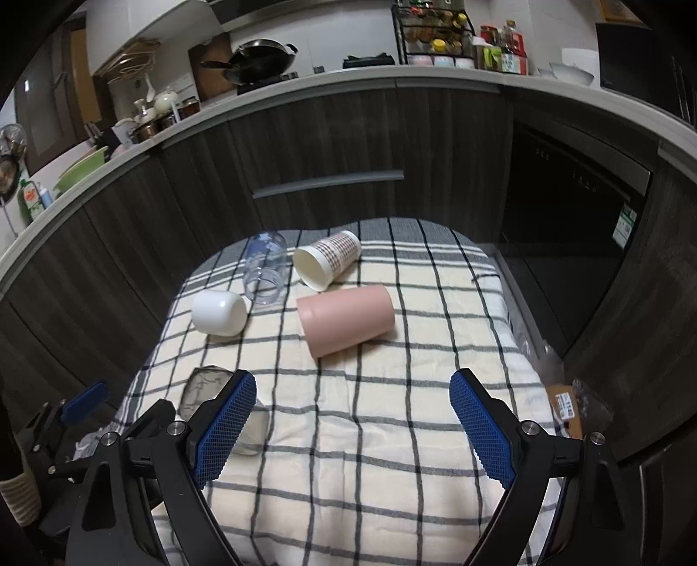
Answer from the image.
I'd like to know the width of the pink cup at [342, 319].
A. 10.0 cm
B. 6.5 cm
B. 6.5 cm
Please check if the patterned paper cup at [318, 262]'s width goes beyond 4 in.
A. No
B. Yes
A. No
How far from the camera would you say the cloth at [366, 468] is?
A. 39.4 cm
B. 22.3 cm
B. 22.3 cm
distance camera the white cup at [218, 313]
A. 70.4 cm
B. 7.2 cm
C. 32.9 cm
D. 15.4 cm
C. 32.9 cm
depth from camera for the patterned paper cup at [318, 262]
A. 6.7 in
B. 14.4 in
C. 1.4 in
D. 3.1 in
B. 14.4 in
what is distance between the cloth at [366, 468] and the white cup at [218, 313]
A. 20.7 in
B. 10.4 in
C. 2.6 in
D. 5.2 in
B. 10.4 in
